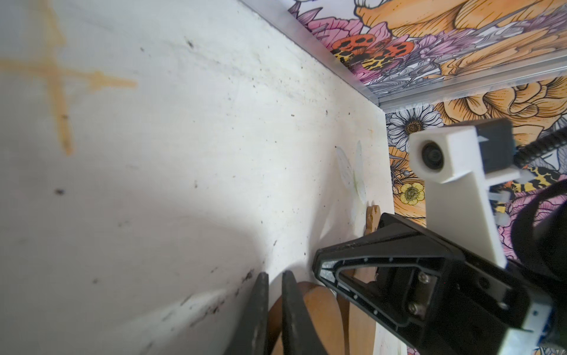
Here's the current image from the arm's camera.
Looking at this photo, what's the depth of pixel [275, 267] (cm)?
Roughly 10.8 cm from the viewpoint.
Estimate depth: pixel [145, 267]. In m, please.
Roughly 0.060 m.
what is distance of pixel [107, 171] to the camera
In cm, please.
I'd say 5.4 cm.
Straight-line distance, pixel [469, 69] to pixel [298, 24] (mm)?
Around 451 mm, point to point.
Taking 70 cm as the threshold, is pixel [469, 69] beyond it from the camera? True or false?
false
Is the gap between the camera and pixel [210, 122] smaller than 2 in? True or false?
false
